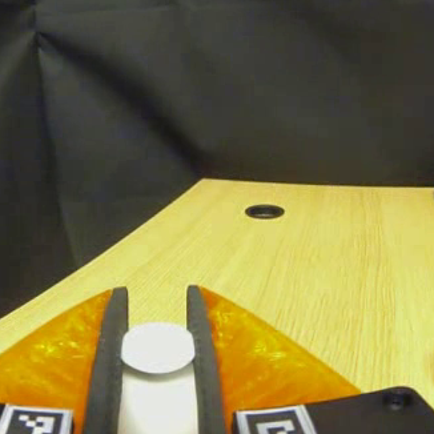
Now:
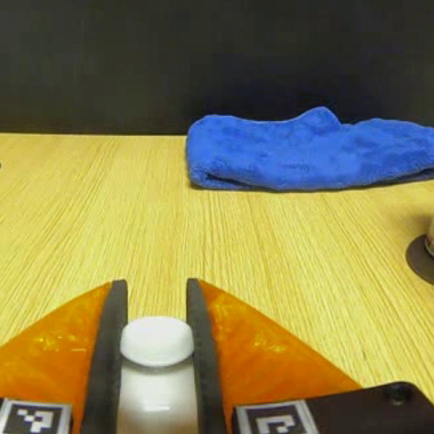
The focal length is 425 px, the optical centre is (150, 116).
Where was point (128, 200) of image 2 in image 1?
[414, 240]
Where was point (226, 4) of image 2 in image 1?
out of view
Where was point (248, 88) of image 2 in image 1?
out of view
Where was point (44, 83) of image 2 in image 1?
[318, 137]
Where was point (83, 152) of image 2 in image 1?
[353, 200]
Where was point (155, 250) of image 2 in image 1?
out of view
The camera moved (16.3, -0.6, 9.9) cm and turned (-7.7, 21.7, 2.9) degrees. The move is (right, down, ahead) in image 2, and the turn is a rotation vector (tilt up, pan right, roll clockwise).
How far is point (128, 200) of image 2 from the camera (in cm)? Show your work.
In image 1: (414, 240)
Lens distortion: too large to triangulate
Estimated depth: about 42.4 cm
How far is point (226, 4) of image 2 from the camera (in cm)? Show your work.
In image 1: out of view, so can't triangulate
Estimated depth: about 52.9 cm
